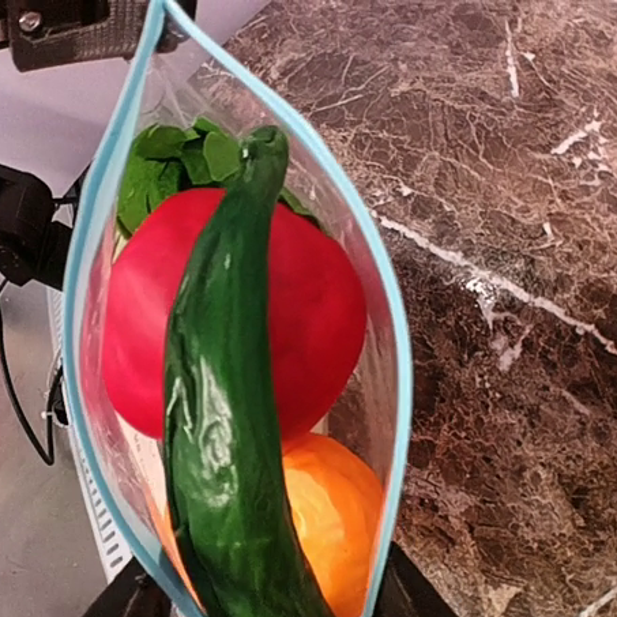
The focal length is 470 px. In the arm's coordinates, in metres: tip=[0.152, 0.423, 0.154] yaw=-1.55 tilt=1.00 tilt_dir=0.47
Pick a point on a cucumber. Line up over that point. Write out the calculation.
Cucumber: pixel (247, 565)
Where the gripper would land: (270, 564)
Error right in the image: about 0.012 m (measured in the arm's xy plane; from this camera angle, the point appears left of the landing spot)
Error up in the image: about 0.002 m
Image right, in the arm's axes = (cos(yaw), sin(yaw)) = (cos(-1.55), sin(-1.55)) = (0.021, -1.000)
Image up, in the arm's axes = (-sin(yaw), cos(yaw)) = (1.000, 0.021)
Move = error right * image right + error up * image up = 0.012 * (0.021, -1.000) + 0.002 * (1.000, 0.021) = (0.002, -0.012) m
Target = tip + move = (0.152, 0.423) + (0.002, -0.012) = (0.154, 0.411) m
Length of the move = sqrt(0.002^2 + (-0.012)^2) = 0.012 m
Already lined up (within 0.02 m)? 0.012 < 0.02, so yes
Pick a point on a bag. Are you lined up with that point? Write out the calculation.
Bag: pixel (373, 421)
Where the gripper would land: (270, 564)
Error right in the image: about -0.027 m (measured in the arm's xy plane; from this camera angle, the point appears right of the landing spot)
Error up in the image: about 0.059 m
Image right, in the arm's axes = (cos(yaw), sin(yaw)) = (cos(-1.55), sin(-1.55)) = (0.021, -1.000)
Image up, in the arm's axes = (-sin(yaw), cos(yaw)) = (1.000, 0.021)
Move = error right * image right + error up * image up = -0.027 * (0.021, -1.000) + 0.059 * (1.000, 0.021) = (0.058, 0.028) m
Target = tip + move = (0.152, 0.423) + (0.058, 0.028) = (0.210, 0.451) m
Length of the move = sqrt(0.058^2 + 0.028^2) = 0.064 m
Lined up (within 0.02 m)? 0.064 >= 0.02, so no
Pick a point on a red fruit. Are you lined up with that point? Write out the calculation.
Red fruit: pixel (316, 293)
Where the gripper would land: (270, 564)
Error right in the image: about 0.014 m
Error up in the image: about 0.061 m
Image right, in the arm's axes = (cos(yaw), sin(yaw)) = (cos(-1.55), sin(-1.55)) = (0.021, -1.000)
Image up, in the arm's axes = (-sin(yaw), cos(yaw)) = (1.000, 0.021)
Move = error right * image right + error up * image up = 0.014 * (0.021, -1.000) + 0.061 * (1.000, 0.021) = (0.061, -0.013) m
Target = tip + move = (0.152, 0.423) + (0.061, -0.013) = (0.213, 0.410) m
Length of the move = sqrt(0.061^2 + (-0.013)^2) = 0.062 m
Lined up (within 0.02 m)? 0.062 >= 0.02, so no
